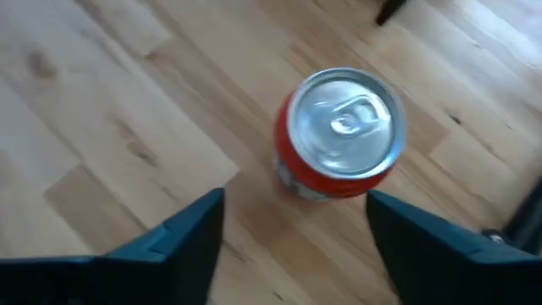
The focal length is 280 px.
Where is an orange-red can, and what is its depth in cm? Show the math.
Pixel: (342, 135)
Endpoints: (332, 69), (347, 197)
Size in the image = √((347 − 332)² + (197 − 69)²) = 129 px
Real size ≈ 6.5 cm
Depth = focal length × real size ÷ size in the image = 280 × 6.5 ÷ 129 = 14.1 cm
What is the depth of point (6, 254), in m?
0.221
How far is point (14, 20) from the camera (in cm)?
26.7
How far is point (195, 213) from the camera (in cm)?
8.0
